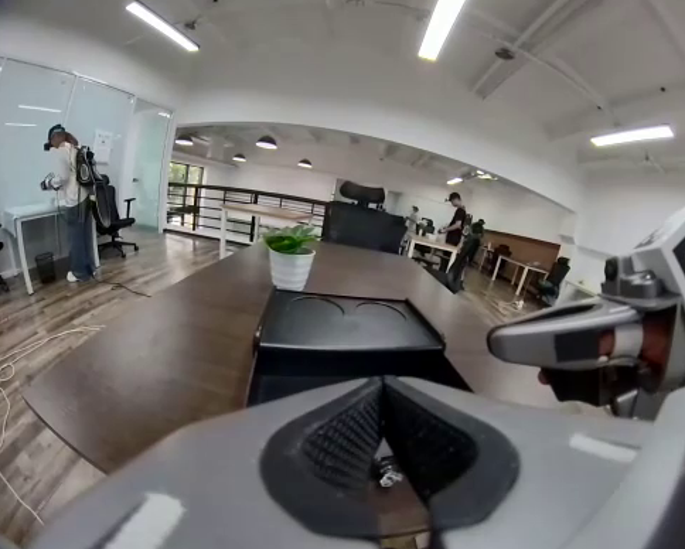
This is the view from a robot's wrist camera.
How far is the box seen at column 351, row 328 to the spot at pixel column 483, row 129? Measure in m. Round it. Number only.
3.9
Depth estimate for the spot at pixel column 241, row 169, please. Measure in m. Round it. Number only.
4.6
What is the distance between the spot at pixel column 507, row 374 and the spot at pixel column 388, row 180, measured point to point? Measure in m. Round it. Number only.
4.8
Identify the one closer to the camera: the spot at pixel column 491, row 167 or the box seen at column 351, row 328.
box seen at column 351, row 328
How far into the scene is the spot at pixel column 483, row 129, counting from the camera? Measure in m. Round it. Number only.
2.5
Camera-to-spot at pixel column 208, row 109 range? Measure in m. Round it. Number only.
2.8
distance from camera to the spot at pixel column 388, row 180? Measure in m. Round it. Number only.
4.4
